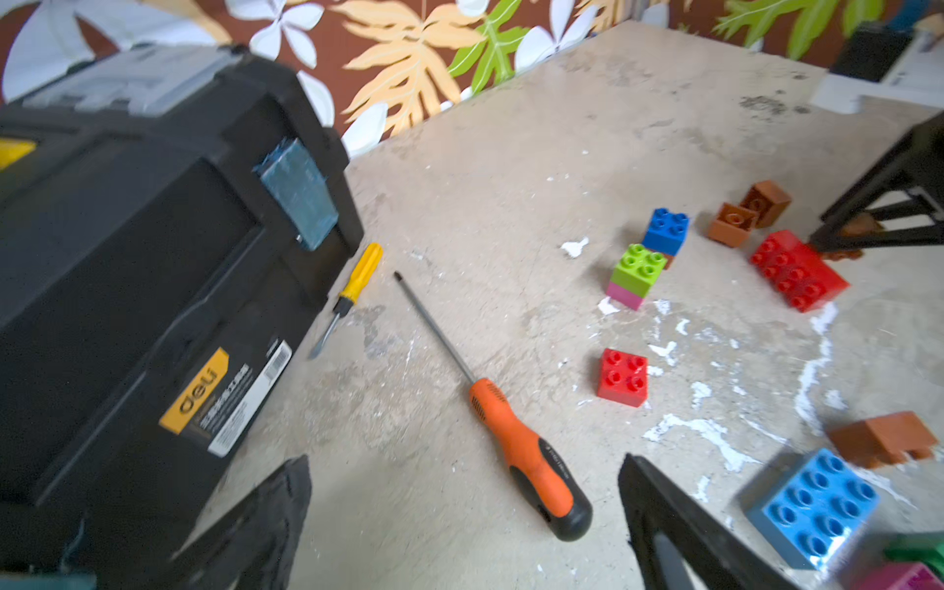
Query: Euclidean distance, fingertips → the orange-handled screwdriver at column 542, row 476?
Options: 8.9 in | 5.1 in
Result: 5.1 in
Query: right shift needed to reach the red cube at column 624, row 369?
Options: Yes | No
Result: Yes
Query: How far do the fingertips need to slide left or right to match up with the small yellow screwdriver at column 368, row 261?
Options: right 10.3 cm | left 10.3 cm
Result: left 10.3 cm
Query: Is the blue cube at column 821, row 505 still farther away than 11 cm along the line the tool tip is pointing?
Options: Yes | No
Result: No
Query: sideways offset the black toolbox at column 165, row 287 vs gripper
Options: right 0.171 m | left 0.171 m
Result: left 0.171 m
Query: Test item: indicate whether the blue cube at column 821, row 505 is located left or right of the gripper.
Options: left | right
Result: right
